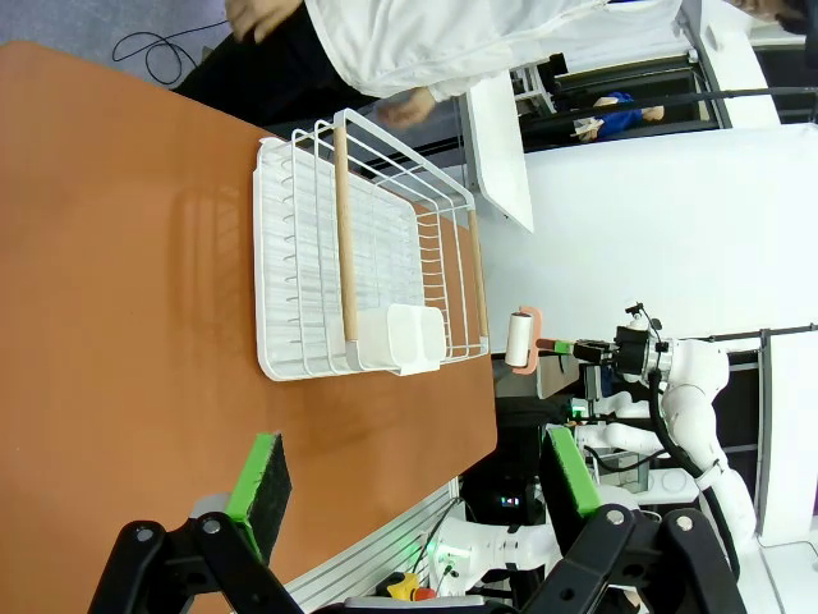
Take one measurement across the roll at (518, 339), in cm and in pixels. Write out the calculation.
True size ≈ 11.1 cm
Edges: (515, 366), (522, 312)
Size in pixels = √((522 − 515)² + (366 − 312)²) = 54 px
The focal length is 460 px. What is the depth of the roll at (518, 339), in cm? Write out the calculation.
Depth = focal length × true size ÷ size in pixels = 460 × 11.1 ÷ 54 = 94.6 cm
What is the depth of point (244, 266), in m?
0.529
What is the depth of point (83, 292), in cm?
34.3
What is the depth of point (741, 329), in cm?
187.3
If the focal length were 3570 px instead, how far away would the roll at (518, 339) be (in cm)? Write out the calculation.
Depth = focal length × true size ÷ size in pixels = 3570 × 11.1 ÷ 54 = 733.8 cm
